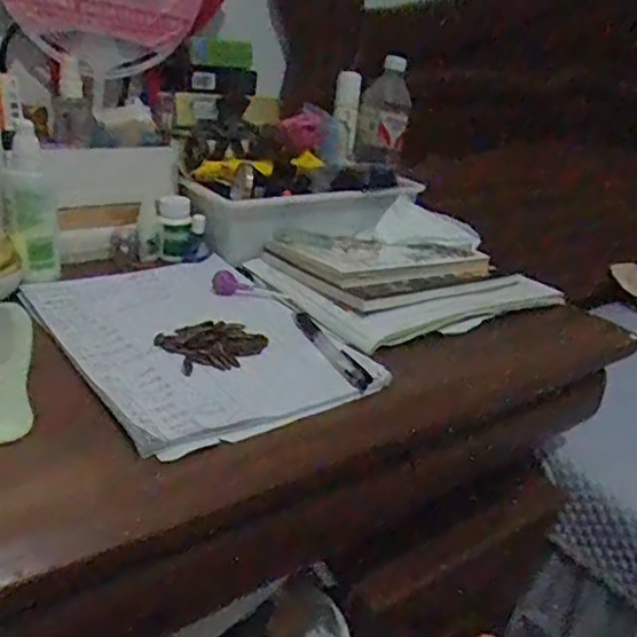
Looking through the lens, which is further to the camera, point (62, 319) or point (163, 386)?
point (62, 319)

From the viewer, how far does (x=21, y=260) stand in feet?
2.04

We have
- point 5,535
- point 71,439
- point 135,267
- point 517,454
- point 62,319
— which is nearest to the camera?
point 5,535

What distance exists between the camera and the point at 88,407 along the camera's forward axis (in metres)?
0.46

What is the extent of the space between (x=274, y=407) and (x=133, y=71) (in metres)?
0.49

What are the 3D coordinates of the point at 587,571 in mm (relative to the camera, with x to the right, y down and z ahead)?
(321, 302, 791)

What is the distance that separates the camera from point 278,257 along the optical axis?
0.71 m

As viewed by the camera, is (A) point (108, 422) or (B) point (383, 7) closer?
(A) point (108, 422)

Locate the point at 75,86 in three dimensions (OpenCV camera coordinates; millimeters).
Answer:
(-251, -240, 684)

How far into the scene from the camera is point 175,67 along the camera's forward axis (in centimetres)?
79.1

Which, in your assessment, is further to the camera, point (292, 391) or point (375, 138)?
point (375, 138)

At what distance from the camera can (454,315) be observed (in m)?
0.65

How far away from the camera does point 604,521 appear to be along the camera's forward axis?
30.59 inches

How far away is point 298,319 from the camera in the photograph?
1.999 ft

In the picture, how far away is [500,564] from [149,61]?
0.75 meters

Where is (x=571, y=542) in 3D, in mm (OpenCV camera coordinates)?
(307, 272, 805)

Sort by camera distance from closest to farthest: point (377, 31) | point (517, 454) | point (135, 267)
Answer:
1. point (135, 267)
2. point (517, 454)
3. point (377, 31)

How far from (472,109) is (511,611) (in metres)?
0.64

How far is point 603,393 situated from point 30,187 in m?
0.65

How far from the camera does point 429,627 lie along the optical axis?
0.85m

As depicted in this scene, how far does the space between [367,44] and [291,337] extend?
52.5 cm

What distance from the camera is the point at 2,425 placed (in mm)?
430

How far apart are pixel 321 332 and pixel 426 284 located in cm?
14.2
